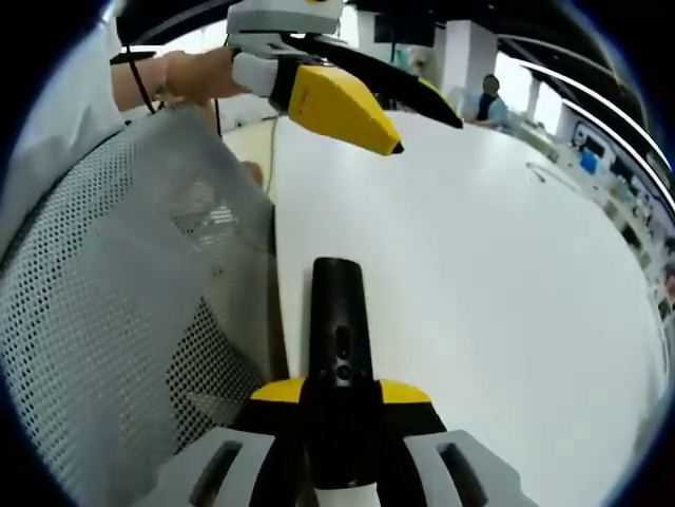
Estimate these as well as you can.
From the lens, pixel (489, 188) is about 28.5 cm away.
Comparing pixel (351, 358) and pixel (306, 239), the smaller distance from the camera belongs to pixel (351, 358).
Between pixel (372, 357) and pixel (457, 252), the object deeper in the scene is pixel (457, 252).
